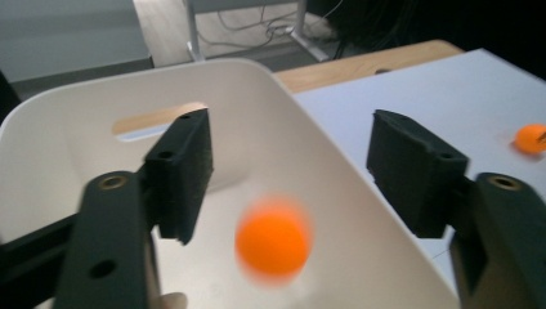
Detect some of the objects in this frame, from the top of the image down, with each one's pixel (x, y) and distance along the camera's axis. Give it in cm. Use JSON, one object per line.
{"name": "white paper sheet", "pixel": [477, 102], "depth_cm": 48.0}
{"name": "small orange object", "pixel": [531, 139], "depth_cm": 38.0}
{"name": "white plastic bin", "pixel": [59, 139], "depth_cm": 21.3}

